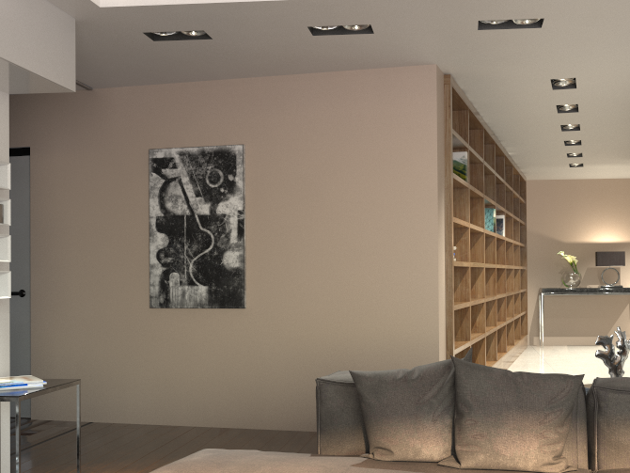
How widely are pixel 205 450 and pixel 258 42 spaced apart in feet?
8.88

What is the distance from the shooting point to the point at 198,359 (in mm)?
6050

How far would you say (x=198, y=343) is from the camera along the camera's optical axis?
6.05 metres

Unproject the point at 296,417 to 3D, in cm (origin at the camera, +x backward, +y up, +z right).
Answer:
(-578, -127, -13)

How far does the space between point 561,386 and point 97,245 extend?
433 cm

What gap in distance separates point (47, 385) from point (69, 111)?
115 inches

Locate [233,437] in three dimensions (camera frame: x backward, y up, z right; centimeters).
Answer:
(-559, -135, -54)

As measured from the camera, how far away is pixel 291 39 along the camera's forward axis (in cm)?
501

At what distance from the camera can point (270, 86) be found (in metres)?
5.95

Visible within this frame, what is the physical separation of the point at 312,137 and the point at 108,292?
1.95 m

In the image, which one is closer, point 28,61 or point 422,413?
point 422,413

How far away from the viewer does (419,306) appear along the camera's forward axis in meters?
5.52

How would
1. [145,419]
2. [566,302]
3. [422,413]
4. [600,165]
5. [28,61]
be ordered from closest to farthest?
[422,413], [28,61], [145,419], [600,165], [566,302]

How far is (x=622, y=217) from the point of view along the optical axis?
1207 centimetres

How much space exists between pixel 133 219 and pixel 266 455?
3.49 m

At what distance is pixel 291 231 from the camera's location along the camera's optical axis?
5.85 metres

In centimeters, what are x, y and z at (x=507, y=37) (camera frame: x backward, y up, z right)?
(-490, 119, 115)

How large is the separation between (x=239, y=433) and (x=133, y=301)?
1.31m

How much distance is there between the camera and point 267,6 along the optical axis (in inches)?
174

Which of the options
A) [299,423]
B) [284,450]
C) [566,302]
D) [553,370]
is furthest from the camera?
[566,302]

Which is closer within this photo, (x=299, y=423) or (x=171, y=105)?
(x=299, y=423)

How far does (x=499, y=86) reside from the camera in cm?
617

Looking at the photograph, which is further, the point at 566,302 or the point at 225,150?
the point at 566,302
